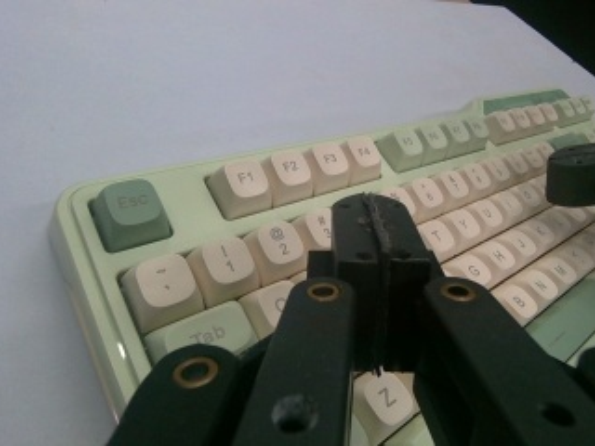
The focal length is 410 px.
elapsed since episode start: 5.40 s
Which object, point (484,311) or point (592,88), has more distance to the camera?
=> point (592,88)
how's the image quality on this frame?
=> It's a bit soft and grainy, but the larger key legends are still readable.
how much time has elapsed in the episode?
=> 5.40 s
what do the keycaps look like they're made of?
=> Plastic, by the look of it
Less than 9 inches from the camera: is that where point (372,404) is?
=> Yes
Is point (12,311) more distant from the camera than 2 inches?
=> Yes
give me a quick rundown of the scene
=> A pale green keyboard with cream and green keycaps sits on a plain, light surface. Black gripper fingers reach in from the bottom and block part of the keys. More dark parts show at the right edge.
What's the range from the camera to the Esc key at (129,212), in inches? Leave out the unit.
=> 4.7
